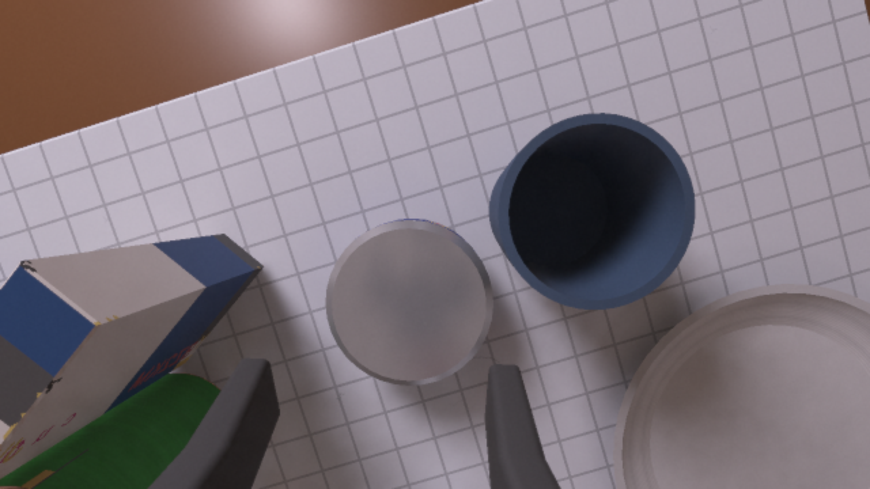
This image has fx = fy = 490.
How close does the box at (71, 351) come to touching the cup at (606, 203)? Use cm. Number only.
12.5
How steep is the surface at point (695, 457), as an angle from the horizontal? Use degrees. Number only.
0
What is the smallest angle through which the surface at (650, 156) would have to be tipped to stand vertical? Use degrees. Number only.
2
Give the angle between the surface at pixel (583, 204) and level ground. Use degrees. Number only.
0
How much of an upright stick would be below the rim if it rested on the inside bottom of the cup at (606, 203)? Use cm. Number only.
7.7
